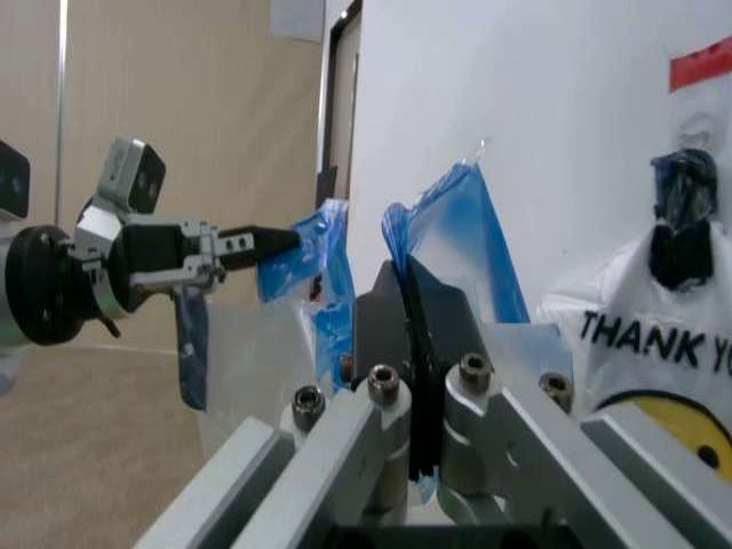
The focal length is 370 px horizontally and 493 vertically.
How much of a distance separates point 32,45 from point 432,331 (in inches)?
100.40

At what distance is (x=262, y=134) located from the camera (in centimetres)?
209.3

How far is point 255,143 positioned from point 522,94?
1.801 meters

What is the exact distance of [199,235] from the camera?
10.80 inches

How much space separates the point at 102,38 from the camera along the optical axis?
1894mm

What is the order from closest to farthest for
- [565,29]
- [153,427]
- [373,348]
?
[373,348], [565,29], [153,427]

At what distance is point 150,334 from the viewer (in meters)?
2.047

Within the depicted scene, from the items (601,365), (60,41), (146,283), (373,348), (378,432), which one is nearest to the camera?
(378,432)

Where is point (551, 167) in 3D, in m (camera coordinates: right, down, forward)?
(0.250, -0.107, 0.487)

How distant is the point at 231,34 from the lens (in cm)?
201.6

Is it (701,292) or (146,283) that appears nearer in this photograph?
(146,283)

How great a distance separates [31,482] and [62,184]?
140.9 centimetres

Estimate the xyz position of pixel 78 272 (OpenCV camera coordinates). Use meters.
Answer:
(-0.201, -0.002, 0.260)

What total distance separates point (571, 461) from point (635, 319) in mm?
400

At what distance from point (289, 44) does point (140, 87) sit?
2.672 ft

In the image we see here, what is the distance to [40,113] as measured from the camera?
6.125ft

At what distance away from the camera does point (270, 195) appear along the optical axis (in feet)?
6.989

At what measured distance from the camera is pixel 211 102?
2024mm

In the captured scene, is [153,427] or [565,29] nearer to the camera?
[565,29]

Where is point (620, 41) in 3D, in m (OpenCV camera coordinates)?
(0.293, -0.199, 0.416)

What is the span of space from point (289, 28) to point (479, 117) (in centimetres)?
179.5

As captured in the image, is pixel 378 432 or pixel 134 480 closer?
pixel 378 432

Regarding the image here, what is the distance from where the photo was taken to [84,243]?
26.1 cm
